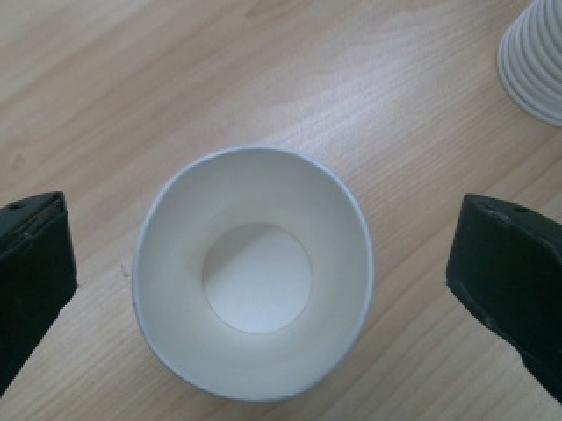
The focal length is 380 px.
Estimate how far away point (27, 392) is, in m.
0.188
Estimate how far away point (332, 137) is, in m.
0.202
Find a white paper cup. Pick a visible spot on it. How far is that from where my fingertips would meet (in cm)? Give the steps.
Where the fingertips would meet: at (271, 217), depth ≈ 11.2 cm
White paper cup: at (253, 258), depth ≈ 19.2 cm
Ahead = object depth - fingertip depth = 19.2 - 11.2 = 8.0 cm
Right of the fingertips ≈ -0.2 cm
Down from the fingertips ≈ 2.2 cm
Distance = √(ahead² + right² + down²) = √(8.0² + (-0.2)² + 2.2²) = 8.3 cm
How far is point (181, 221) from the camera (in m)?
0.136
